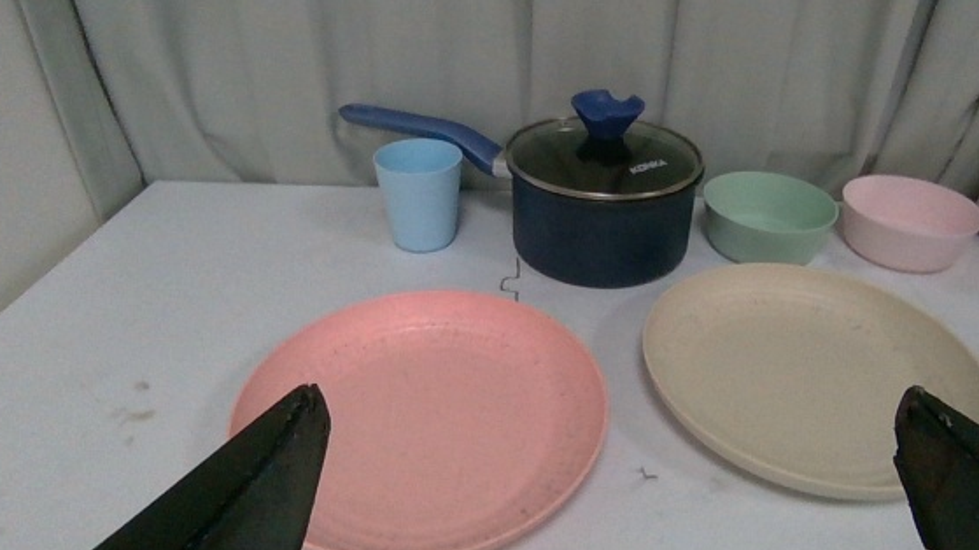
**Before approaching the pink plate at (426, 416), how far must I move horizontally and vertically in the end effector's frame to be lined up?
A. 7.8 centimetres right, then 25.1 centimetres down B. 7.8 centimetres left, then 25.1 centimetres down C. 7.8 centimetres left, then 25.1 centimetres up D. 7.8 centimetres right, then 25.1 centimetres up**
B. 7.8 centimetres left, then 25.1 centimetres down

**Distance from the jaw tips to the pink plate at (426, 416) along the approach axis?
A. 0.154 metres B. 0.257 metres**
B. 0.257 metres

